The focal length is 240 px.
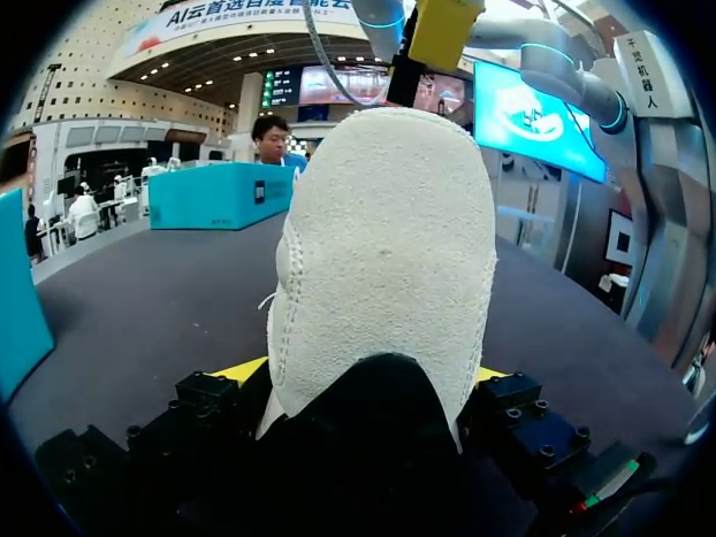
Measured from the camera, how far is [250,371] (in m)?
0.08

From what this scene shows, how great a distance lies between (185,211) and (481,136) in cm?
156.6

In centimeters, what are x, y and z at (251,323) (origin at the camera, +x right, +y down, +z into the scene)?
(-8.1, 4.2, 17.0)

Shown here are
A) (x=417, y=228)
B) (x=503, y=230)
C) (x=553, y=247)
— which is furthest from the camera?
(x=503, y=230)

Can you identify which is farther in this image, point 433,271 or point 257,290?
point 257,290

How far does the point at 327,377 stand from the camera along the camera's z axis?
60 millimetres

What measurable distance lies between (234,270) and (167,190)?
388mm

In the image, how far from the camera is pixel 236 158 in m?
5.44

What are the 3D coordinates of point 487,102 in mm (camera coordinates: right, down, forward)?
(823, -1063, 1125)

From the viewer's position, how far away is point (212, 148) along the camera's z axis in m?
5.53

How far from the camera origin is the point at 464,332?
5.9 centimetres

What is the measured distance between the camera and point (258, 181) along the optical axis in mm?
502

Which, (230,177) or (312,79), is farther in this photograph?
(312,79)

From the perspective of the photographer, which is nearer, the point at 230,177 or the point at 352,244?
the point at 352,244

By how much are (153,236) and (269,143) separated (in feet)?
3.19

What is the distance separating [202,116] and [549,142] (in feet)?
26.00

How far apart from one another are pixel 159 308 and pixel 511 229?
367.8cm

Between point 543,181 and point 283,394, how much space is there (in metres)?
3.92

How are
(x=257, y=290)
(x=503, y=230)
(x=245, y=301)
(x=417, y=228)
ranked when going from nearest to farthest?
(x=417, y=228) → (x=245, y=301) → (x=257, y=290) → (x=503, y=230)

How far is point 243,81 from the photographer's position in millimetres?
4521

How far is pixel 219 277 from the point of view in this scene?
241 mm

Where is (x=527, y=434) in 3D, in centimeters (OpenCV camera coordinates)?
(4.7, 4.6, 4.3)

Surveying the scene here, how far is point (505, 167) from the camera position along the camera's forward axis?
3.58 metres
